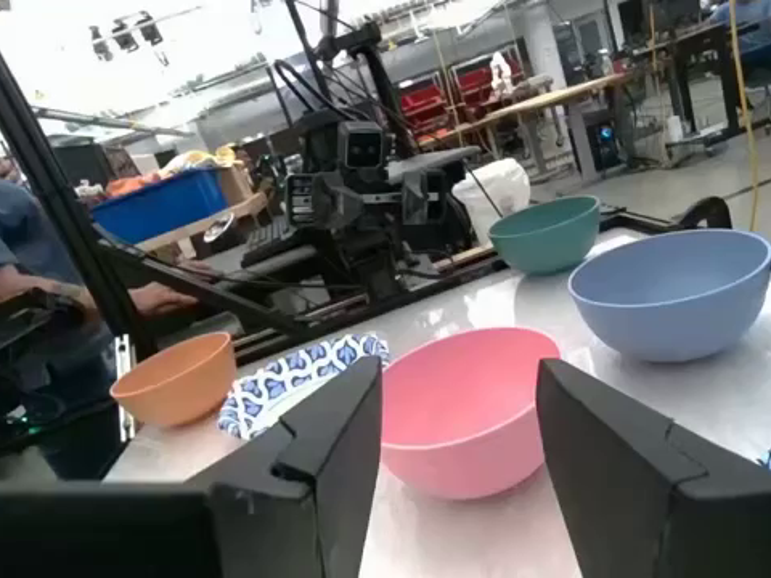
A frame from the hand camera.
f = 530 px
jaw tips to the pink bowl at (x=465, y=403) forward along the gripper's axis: 25.8 cm.
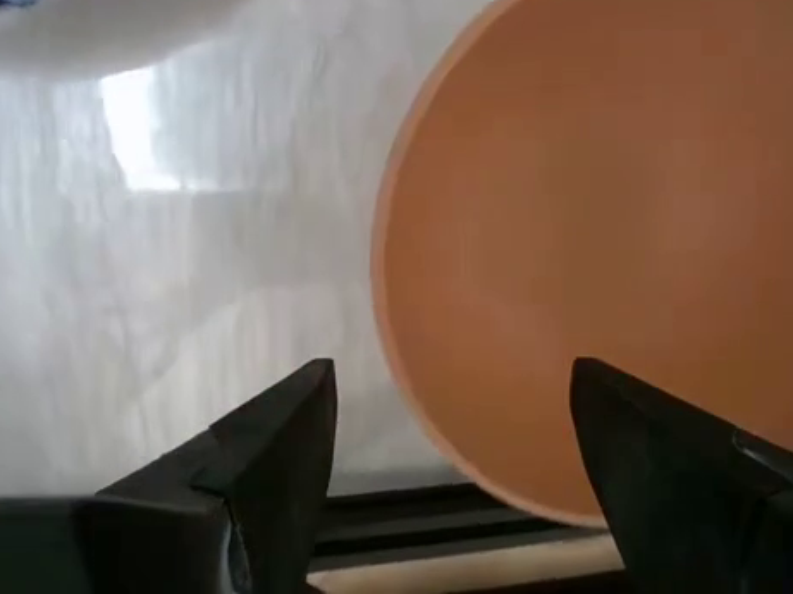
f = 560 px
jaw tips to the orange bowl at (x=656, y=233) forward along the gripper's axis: 9.8 cm.
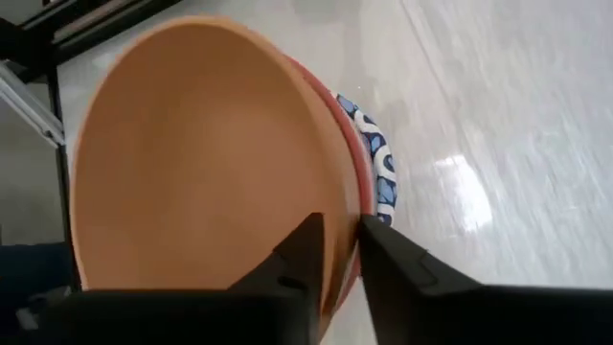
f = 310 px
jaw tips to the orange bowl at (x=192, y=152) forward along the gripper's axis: 6.4 cm.
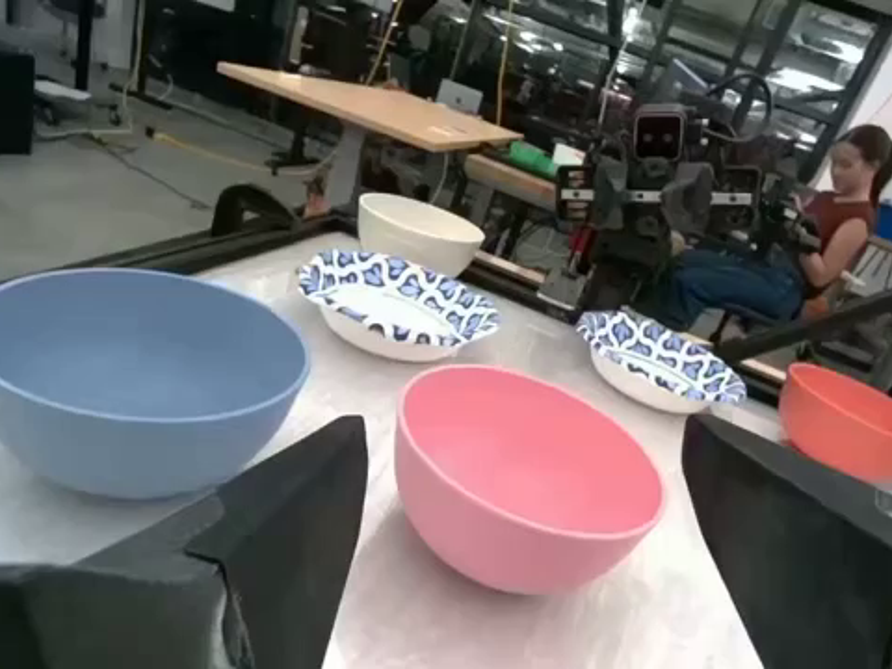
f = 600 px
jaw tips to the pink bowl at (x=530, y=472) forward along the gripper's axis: 24.0 cm.
